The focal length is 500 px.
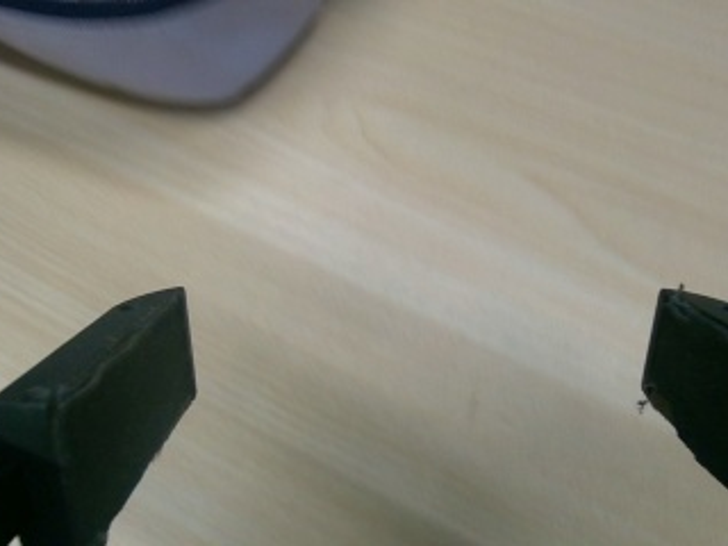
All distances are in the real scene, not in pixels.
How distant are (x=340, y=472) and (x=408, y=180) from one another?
0.104m

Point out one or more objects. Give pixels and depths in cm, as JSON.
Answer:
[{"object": "pouch", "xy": [137, 53], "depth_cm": 20.9}]

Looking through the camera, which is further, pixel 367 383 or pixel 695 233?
pixel 695 233

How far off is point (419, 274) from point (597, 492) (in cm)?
8.2

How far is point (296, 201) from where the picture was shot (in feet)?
0.588

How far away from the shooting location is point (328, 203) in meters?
0.179

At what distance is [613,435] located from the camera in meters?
0.142

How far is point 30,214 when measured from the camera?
0.175 m

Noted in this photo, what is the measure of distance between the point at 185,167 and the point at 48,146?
0.177ft

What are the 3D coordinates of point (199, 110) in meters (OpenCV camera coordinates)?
(-0.066, -0.065, 0.200)

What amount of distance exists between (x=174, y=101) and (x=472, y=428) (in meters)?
0.169

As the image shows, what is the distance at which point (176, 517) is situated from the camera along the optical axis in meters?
0.132

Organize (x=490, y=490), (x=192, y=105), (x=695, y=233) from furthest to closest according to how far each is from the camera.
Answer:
1. (x=192, y=105)
2. (x=695, y=233)
3. (x=490, y=490)

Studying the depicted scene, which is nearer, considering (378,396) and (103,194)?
(378,396)

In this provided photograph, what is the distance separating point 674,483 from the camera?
136mm

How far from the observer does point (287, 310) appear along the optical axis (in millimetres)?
159

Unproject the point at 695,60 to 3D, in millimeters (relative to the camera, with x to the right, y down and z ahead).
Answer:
(150, -96, 219)

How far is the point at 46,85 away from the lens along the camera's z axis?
0.204 metres
